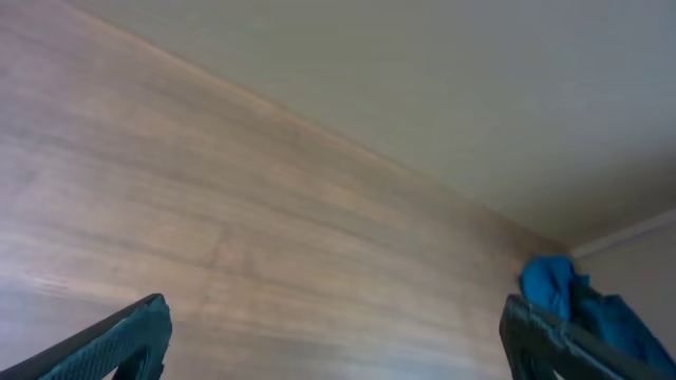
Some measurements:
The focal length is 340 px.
viewer distance to point (89, 250): 0.271 meters
camera range to point (218, 244): 0.341 meters
viewer distance to point (638, 44): 0.510 meters
